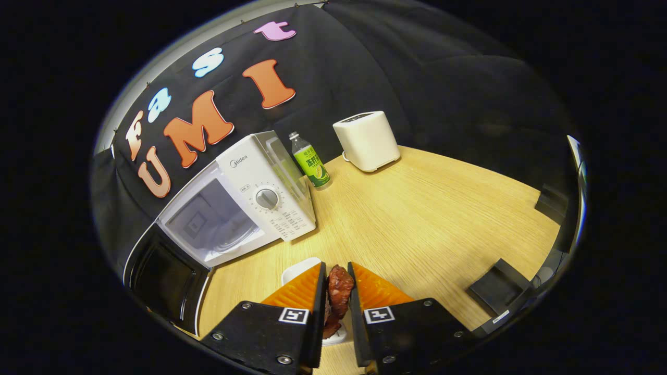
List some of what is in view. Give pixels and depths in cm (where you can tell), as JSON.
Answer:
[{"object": "white microwave", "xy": [260, 192], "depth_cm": 27.9}, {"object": "white dish", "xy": [298, 271]}, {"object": "white appliance", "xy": [367, 140], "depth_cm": 39.1}, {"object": "green-labelled bottle", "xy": [312, 164], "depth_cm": 47.8}]

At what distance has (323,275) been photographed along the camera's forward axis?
0.12m

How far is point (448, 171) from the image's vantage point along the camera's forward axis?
0.30 m

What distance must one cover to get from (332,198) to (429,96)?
2.126 ft

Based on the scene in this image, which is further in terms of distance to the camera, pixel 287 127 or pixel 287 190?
pixel 287 127

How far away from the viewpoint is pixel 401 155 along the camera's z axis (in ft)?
1.49

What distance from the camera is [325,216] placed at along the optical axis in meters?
0.39

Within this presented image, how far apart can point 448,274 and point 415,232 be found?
9.8cm

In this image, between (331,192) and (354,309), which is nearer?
(354,309)

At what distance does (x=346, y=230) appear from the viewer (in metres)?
0.31

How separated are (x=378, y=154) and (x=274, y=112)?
20.14 inches

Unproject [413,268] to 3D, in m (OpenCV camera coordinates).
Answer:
(0.103, 0.114, 0.179)

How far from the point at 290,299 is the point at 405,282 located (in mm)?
155

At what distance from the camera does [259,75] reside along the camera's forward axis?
1.637 ft

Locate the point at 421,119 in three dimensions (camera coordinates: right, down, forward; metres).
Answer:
(0.411, -0.397, 0.643)

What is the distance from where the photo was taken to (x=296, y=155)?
0.46 metres

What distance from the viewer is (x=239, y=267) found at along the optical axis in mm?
347

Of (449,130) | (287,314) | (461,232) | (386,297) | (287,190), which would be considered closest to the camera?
(287,314)
